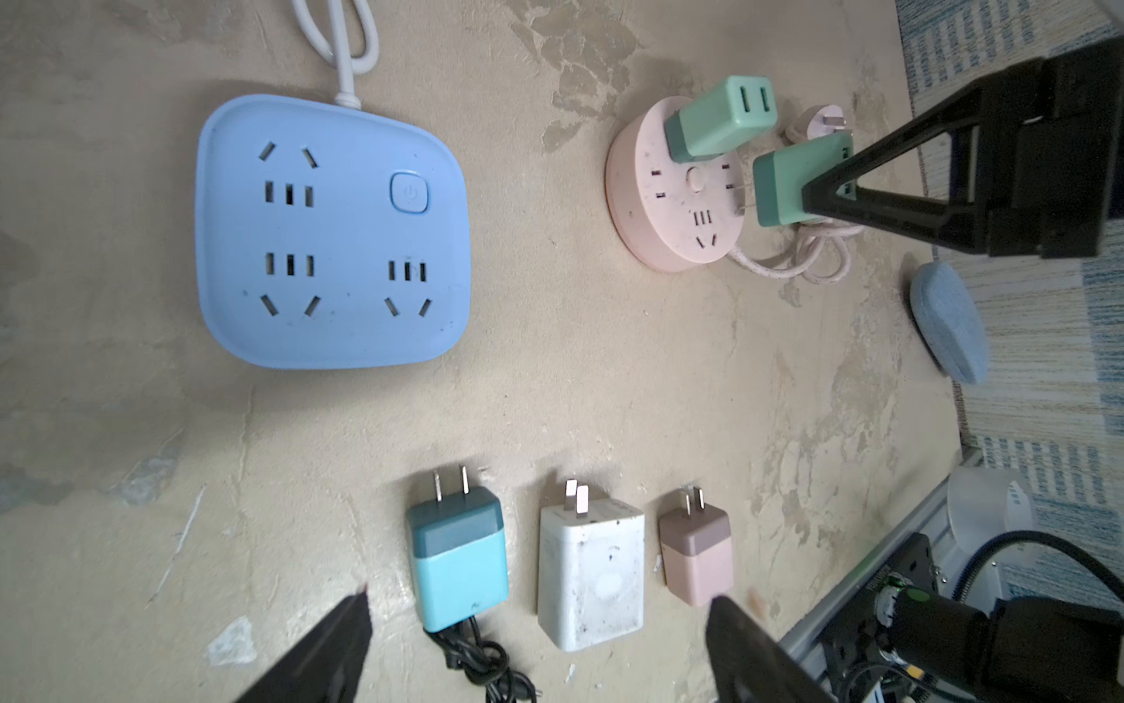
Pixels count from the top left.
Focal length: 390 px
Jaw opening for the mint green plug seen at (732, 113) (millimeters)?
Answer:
34 millimetres
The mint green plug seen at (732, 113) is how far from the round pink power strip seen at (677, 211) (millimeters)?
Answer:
56 millimetres
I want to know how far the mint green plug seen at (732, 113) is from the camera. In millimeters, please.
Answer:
222 millimetres
